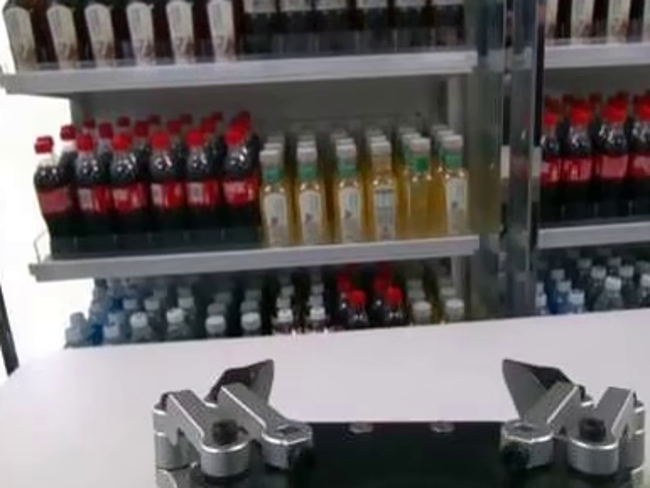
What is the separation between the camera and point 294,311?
1.19 meters

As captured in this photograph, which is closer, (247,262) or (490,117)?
(490,117)

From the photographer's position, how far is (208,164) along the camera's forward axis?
1.09 m

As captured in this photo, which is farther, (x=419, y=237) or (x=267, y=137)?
(x=267, y=137)

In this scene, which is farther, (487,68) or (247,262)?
(247,262)

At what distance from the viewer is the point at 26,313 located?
5.770ft

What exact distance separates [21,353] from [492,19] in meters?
1.69

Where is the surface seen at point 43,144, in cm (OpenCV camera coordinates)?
(-53.9, -19.1, 109.2)

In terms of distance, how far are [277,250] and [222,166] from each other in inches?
7.79

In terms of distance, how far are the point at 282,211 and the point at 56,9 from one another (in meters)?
0.55

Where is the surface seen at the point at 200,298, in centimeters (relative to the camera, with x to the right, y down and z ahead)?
(-28.2, 12.2, 128.8)

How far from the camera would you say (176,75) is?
1.04 metres

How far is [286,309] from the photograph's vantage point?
1174 mm

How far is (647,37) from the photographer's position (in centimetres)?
106.5

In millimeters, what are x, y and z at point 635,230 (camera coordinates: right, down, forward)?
(639, -28, 1106)

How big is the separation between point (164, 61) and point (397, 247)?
57.0 cm

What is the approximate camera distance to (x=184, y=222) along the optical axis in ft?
3.67

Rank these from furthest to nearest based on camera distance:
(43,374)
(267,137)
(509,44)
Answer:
(267,137)
(509,44)
(43,374)

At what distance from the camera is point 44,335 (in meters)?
1.78

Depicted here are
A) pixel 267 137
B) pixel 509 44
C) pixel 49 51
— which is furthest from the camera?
pixel 267 137

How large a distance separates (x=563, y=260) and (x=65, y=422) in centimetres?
117.0

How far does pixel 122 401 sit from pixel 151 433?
64mm

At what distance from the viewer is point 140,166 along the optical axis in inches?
42.94
